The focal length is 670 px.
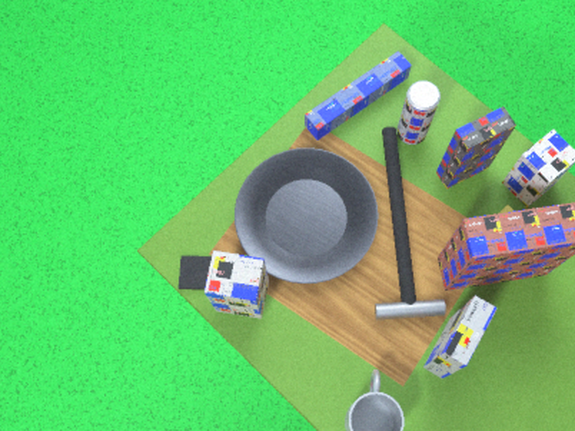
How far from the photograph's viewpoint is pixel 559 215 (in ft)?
2.997

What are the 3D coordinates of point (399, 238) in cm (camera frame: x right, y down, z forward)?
(18.5, 3.8, 109.0)

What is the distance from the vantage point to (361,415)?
1.018m

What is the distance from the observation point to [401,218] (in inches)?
43.33

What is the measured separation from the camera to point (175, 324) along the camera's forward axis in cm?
203.2

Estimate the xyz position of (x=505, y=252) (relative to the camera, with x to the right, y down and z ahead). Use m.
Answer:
(0.298, 0.051, 0.898)

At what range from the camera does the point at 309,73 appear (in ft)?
7.569

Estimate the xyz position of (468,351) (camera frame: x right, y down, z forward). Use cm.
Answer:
(24.3, 18.3, 88.2)

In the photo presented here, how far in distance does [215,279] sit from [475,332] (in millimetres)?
371

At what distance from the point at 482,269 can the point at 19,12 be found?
2060 millimetres

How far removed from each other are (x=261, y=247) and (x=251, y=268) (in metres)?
0.144

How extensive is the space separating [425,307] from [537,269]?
18.4 cm

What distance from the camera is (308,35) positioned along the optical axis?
2.358m

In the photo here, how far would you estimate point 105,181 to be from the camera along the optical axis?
86.39 inches

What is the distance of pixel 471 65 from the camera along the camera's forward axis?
2.302 m

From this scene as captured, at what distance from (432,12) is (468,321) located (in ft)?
5.702

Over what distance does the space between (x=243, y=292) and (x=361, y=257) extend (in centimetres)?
23.0

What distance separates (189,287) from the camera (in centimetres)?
109.1
